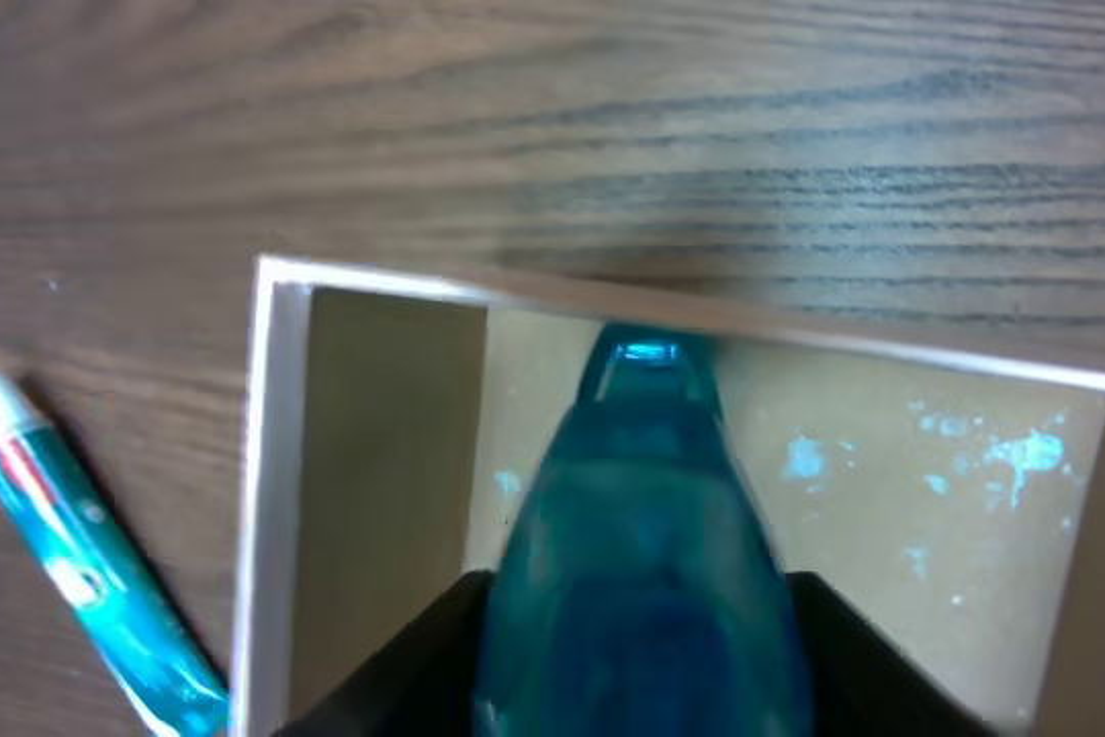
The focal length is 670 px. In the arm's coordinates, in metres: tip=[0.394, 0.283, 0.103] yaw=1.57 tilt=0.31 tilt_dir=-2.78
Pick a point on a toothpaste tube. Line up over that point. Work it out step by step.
Toothpaste tube: pixel (76, 541)
Going straight down, the gripper lands at: (675, 432)
Gap right in the image ≈ -0.197 m
Gap up in the image ≈ -0.042 m
Image right, in the arm's axes = (cos(yaw), sin(yaw)) = (cos(1.57), sin(1.57)) = (0.001, 1.000)
Image up, in the arm's axes = (-sin(yaw), cos(yaw)) = (-1.000, 0.001)
Move = gap right · image right + gap up · image up = -0.197 · (0.001, 1.000) + (-0.042) · (-1.000, 0.001) = (0.042, -0.197) m
New position = tip + move = (0.394, 0.283) + (0.042, -0.197) = (0.436, 0.086) m
Distance to move = √(0.042² + (-0.197)²) = 0.201 m
Lined up before moving (within 0.02 m)? 0.201 ≥ 0.02, so no
